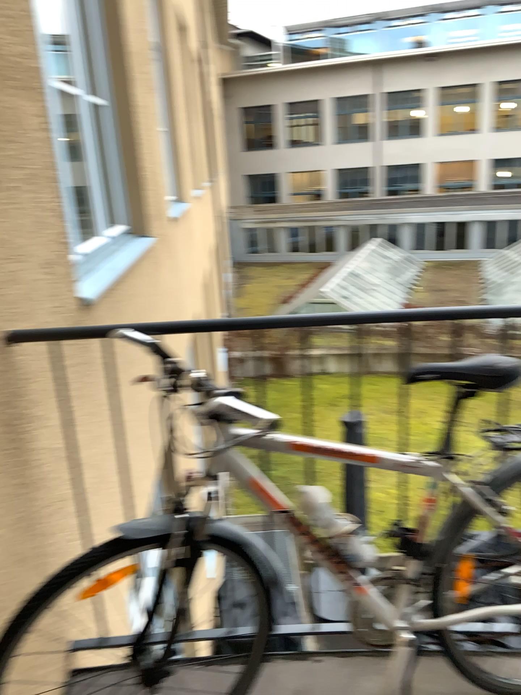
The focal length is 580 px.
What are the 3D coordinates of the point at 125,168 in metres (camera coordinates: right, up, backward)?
(-0.87, 1.10, -3.72)

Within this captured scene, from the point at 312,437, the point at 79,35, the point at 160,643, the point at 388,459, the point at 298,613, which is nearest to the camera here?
the point at 312,437

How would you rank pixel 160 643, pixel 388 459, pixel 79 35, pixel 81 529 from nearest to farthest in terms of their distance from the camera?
pixel 388 459
pixel 160 643
pixel 81 529
pixel 79 35

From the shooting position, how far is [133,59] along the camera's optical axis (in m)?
3.56

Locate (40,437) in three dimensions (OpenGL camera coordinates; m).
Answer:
(-0.63, -0.28, -1.68)

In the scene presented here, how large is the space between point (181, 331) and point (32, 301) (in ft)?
1.90

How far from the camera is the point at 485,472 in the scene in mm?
1403

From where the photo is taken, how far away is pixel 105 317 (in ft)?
9.64

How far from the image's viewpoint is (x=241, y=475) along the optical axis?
1.29 meters

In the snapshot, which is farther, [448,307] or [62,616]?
[62,616]

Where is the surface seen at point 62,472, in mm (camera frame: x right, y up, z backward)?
(-611, -411, -1794)

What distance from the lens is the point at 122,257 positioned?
3.05 meters

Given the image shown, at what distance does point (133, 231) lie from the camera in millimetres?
3805

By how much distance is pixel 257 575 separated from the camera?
1471 mm

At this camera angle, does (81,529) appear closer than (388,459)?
No

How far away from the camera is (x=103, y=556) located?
1214 millimetres

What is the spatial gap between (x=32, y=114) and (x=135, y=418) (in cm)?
168

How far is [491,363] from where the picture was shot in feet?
4.30

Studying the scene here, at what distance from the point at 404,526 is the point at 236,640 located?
642 mm

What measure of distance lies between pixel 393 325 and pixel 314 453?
15.6 inches

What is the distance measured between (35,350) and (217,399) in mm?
887

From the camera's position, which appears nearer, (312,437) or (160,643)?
(312,437)

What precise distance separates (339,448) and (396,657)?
0.76 metres
